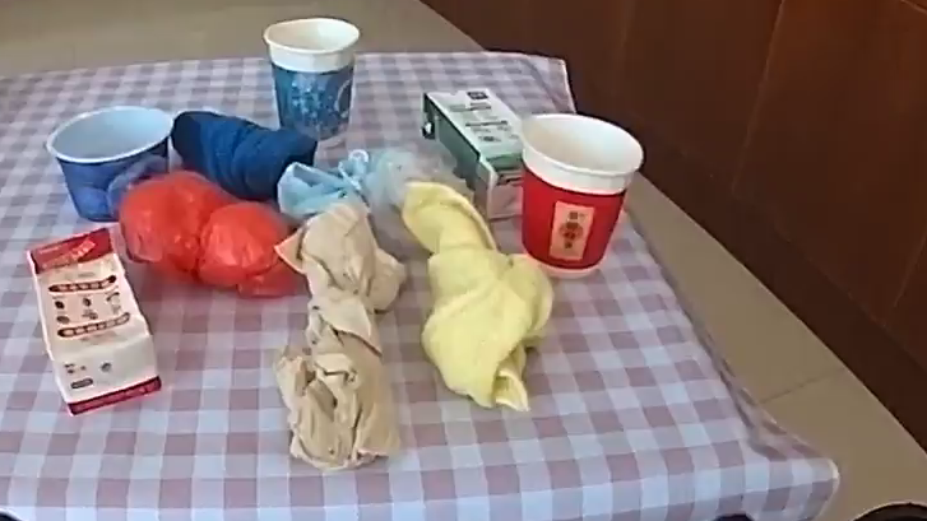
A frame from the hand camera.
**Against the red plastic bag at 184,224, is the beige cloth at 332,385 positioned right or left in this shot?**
Right.

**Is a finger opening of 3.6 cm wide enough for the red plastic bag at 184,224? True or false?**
False.

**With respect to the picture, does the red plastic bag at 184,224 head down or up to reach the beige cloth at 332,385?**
Down.

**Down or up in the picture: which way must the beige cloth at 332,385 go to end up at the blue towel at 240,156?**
Up.

